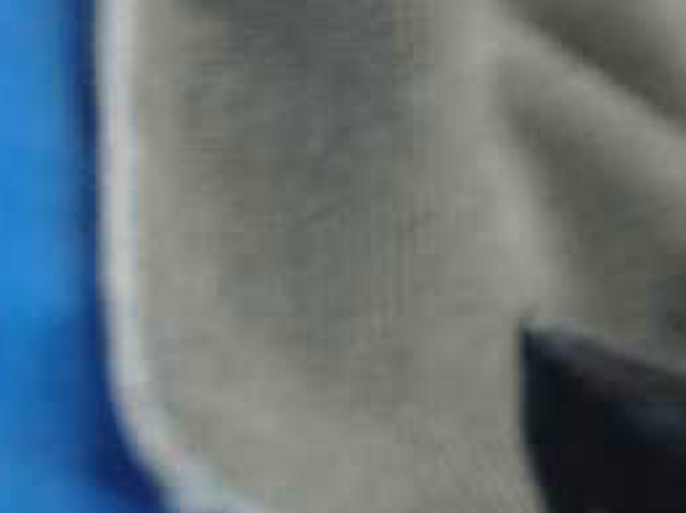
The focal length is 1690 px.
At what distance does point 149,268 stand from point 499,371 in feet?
0.18

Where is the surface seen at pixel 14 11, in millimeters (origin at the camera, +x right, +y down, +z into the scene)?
(-53, -40, 270)

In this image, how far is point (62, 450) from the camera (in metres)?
0.25

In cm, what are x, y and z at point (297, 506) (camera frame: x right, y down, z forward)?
(-0.7, 3.7, 24.8)

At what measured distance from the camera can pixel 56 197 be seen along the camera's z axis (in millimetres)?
263

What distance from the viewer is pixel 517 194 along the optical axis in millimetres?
272

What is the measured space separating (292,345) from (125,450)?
0.099ft

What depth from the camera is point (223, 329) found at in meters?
0.26

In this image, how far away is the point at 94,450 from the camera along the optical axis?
0.25 metres

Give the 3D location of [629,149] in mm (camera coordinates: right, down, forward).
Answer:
(46, -17, 277)

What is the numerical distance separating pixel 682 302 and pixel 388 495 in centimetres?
6.1

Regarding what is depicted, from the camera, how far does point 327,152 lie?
0.864 ft

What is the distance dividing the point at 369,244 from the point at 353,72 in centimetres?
2.7

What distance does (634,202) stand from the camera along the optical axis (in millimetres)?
277

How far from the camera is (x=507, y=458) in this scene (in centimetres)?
25.7

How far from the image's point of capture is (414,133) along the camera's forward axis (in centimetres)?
26.3

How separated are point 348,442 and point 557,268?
47mm
